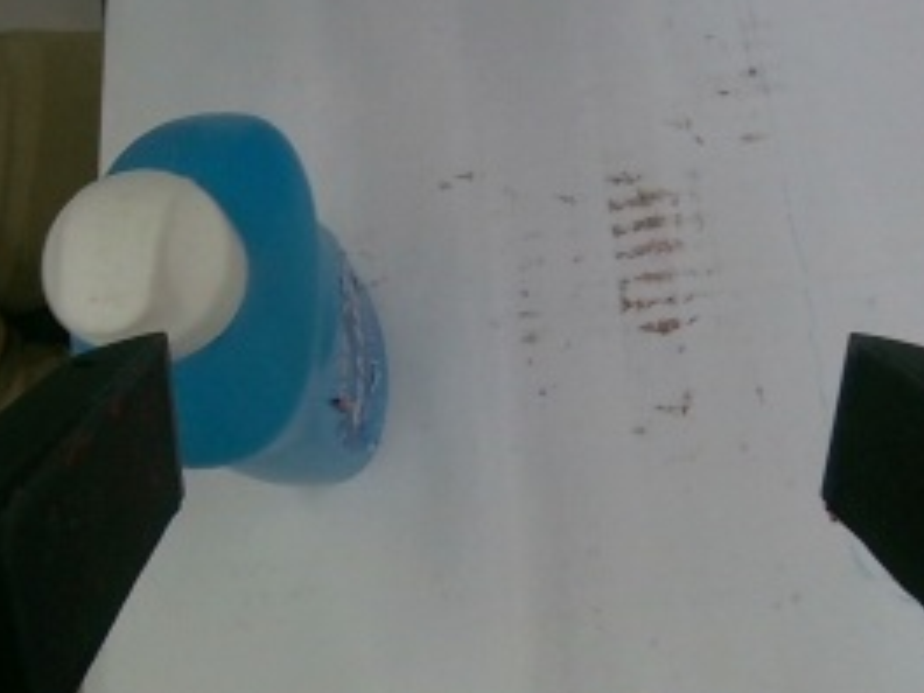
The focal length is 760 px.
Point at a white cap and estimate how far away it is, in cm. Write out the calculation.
Pixel: (145, 253)
Endpoints: (48, 244), (245, 278)
Span in pixels = sqrt((245 - 48)**2 + (278 - 244)**2) = 200 px
Actual span ~ 3.2 cm
Distance = focal length * actual span / span in pixels = 760 * 3.2 / 200 = 12.2 cm
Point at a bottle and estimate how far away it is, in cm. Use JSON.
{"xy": [190, 253], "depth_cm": 12.5}
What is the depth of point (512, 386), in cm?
31.3
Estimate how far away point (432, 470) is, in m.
0.307
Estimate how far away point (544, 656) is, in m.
0.290
